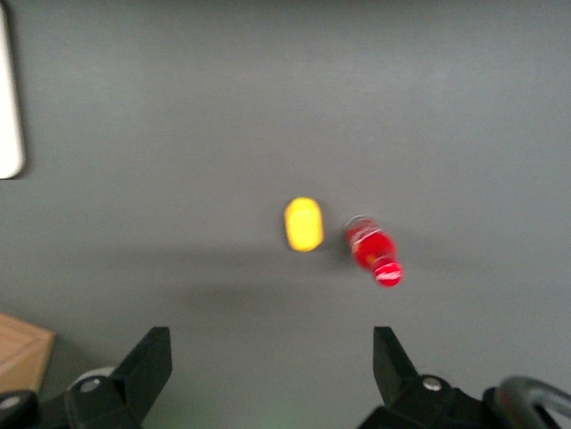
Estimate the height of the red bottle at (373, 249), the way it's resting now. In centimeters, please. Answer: 18.5 cm
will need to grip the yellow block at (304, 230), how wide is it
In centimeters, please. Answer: 5.4 cm
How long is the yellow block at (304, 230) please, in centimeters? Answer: 7.8 cm
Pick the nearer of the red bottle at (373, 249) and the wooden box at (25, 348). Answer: the red bottle
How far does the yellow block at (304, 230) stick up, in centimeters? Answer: 4.6 cm
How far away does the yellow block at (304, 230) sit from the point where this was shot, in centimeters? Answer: 48.7 cm
